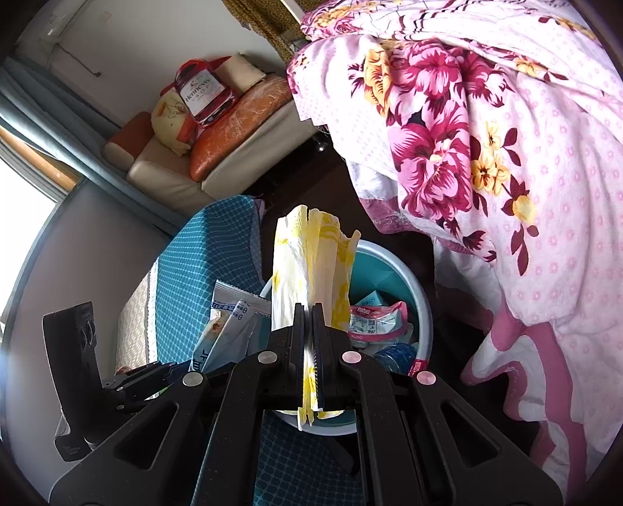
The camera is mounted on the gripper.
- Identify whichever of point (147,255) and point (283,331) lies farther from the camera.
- point (147,255)
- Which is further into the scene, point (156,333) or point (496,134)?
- point (156,333)
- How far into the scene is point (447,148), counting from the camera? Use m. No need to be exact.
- about 0.15 m
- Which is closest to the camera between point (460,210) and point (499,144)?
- point (499,144)
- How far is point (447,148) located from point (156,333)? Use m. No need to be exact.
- about 0.52 m
